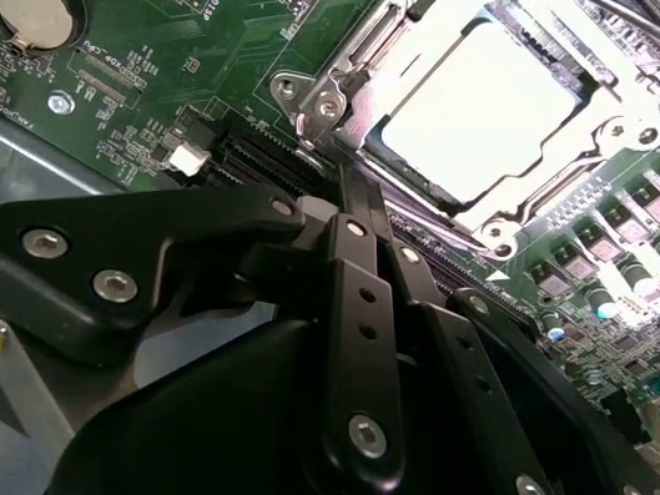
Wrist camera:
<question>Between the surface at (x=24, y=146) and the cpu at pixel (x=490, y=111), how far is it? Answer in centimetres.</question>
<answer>14 centimetres.</answer>
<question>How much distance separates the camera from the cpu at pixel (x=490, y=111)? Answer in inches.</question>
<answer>5 inches.</answer>
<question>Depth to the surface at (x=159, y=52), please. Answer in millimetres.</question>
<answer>138 millimetres.</answer>
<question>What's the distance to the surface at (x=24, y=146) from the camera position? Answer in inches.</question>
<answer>6 inches.</answer>
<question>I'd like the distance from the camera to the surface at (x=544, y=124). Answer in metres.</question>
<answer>0.14 metres.</answer>
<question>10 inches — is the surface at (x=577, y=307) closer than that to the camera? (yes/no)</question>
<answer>Yes.</answer>
